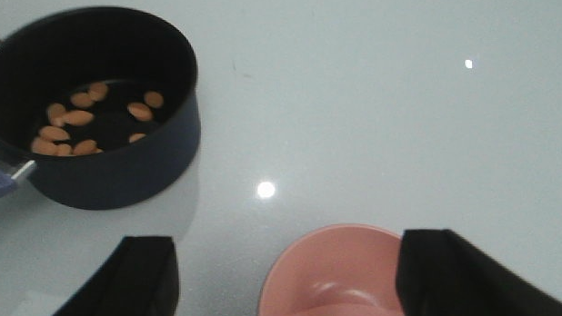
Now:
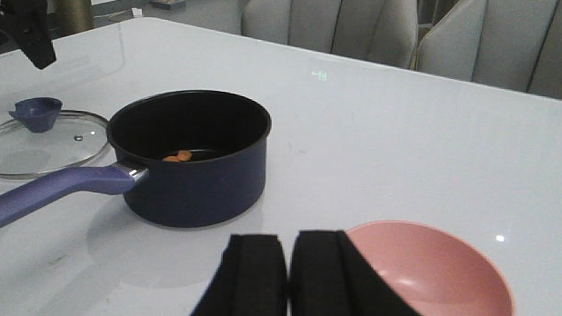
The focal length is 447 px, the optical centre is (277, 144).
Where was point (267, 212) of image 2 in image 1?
[204, 177]
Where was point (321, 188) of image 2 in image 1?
[268, 135]
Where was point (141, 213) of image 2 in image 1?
[47, 195]
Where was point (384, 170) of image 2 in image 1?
[344, 102]
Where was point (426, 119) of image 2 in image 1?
[402, 14]
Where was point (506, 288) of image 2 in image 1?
out of view
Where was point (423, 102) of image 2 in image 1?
out of view
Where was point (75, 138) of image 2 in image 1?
out of view
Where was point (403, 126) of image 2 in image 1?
[373, 28]
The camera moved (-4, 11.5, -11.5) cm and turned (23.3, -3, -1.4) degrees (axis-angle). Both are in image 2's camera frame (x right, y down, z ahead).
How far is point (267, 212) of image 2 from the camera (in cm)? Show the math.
Same point in image 1: (204, 177)
Lens distortion: small
Without the rotation = (204, 177) rotated by (-23.3, 3, 1.4) degrees = (217, 374)
Parallax in y = 374 - 212 = 162 px
Pixels from centre = 374 - 144 = 230 px
Depth = (focal length * move down - pixels from centre * move ahead) / parallax = (447 * 11.5 - 230 * (-11.5)) / 162 = (5140.5 - (-2645)) / 162 = 7785.5 / 162 = 48.1 cm
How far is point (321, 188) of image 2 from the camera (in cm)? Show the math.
Same point in image 1: (268, 135)
Lens distortion: small
Without the rotation = (268, 135) rotated by (-23.3, 3, 1.4) degrees = (290, 326)
Parallax in y = 326 - 188 = 138 px
Pixels from centre = 326 - 144 = 182 px
Depth = (focal length * move down - pixels from centre * move ahead) / parallax = (447 * 11.5 - 182 * (-11.5)) / 138 = (5140.5 - (-2093)) / 138 = 7233.5 / 138 = 52.4 cm
